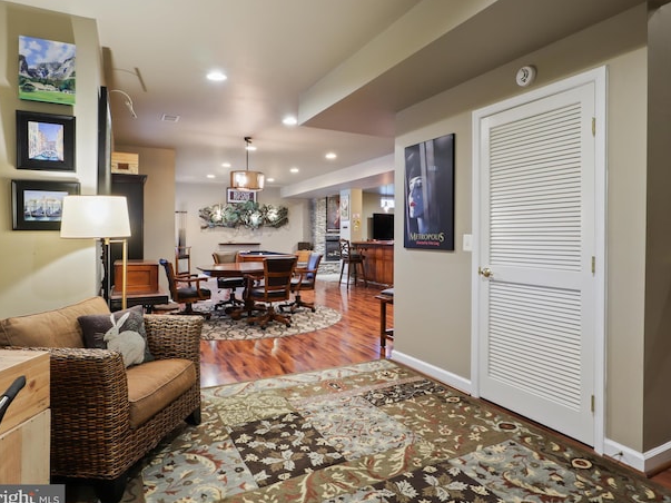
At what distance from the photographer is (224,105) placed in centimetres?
443

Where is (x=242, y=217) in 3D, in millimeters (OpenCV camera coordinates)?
(-2771, -1011, 11678)

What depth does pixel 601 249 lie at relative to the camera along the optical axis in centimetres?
216

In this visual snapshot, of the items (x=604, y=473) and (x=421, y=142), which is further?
(x=421, y=142)

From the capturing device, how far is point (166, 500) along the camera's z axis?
1772mm

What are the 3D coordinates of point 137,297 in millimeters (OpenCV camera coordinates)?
(-1953, 453, 3893)

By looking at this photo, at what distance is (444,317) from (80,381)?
2.51m

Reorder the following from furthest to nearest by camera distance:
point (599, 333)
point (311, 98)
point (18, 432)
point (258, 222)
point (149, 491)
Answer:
1. point (258, 222)
2. point (311, 98)
3. point (599, 333)
4. point (149, 491)
5. point (18, 432)

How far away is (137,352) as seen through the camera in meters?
2.20

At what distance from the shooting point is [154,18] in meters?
2.63

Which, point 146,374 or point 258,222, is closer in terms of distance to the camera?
point 146,374

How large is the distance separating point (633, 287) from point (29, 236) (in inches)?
140

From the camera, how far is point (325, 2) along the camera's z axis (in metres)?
2.47

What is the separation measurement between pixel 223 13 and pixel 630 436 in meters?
3.43

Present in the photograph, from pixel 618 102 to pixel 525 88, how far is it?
0.61 meters

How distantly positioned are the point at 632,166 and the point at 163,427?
278 cm

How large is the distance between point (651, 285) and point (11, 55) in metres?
3.92

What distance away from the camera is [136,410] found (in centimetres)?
184

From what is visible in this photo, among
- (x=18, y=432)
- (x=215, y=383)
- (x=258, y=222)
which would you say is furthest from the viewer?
(x=258, y=222)

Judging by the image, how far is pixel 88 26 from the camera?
8.68 ft

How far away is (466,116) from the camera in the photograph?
301 centimetres

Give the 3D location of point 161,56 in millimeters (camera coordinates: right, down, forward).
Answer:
(-1416, -1594, 3192)
